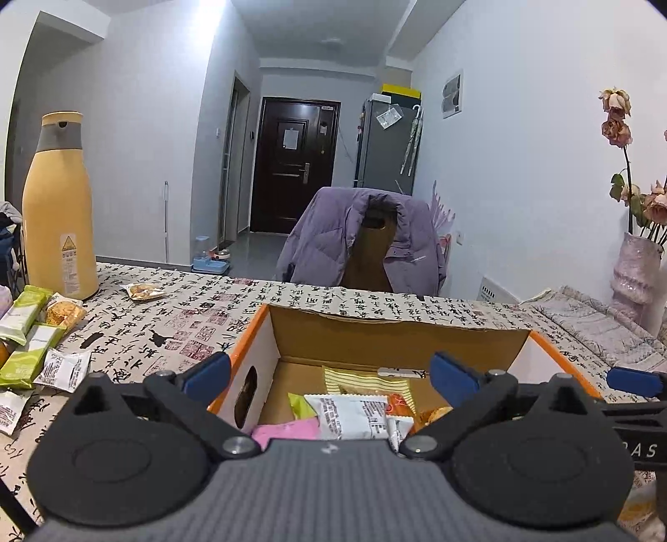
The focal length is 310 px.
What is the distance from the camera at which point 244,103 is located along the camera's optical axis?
3.50 meters

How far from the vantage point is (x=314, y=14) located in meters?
2.40

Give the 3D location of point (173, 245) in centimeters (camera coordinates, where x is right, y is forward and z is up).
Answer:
(-140.4, 251.8, 28.9)

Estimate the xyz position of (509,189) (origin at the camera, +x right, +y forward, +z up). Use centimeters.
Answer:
(85.7, 129.0, 42.9)

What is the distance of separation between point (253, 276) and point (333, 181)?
2376 millimetres

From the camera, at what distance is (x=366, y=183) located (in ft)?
9.55

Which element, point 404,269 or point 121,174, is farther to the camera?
point 121,174

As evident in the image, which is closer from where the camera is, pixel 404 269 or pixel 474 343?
pixel 474 343

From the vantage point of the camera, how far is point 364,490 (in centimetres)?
4.6

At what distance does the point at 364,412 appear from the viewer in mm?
184

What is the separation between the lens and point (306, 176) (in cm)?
447.4

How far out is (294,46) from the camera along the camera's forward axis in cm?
328.5

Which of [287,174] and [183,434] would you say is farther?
[287,174]

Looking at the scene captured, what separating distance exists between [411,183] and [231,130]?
2237 mm

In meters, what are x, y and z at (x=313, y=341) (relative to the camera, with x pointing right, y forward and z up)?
(-0.020, 0.341, -0.070)

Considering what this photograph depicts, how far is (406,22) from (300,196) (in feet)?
9.62

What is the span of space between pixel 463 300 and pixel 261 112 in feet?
14.81

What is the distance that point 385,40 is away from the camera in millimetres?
2818

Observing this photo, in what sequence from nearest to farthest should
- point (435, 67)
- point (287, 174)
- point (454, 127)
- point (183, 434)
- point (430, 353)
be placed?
point (183, 434), point (430, 353), point (454, 127), point (435, 67), point (287, 174)

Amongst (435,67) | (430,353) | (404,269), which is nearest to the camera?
(430,353)

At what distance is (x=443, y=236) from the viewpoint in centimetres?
209.5

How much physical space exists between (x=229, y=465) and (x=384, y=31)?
379.3 cm

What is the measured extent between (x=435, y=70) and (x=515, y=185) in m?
1.79
